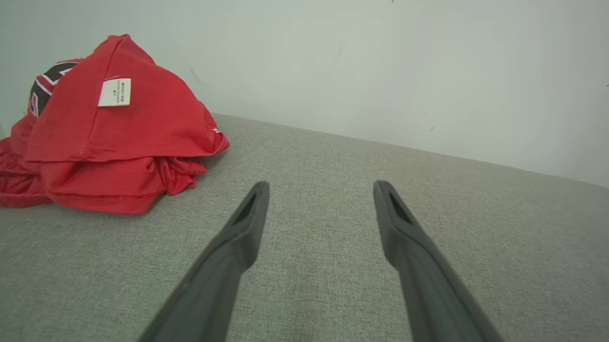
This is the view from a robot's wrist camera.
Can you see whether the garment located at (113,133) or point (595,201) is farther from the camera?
point (595,201)
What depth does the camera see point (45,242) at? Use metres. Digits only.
0.209
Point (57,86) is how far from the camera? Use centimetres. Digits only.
24.1
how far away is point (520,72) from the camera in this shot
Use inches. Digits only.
22.1
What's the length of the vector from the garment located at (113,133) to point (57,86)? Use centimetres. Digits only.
6.4
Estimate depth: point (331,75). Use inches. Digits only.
23.6
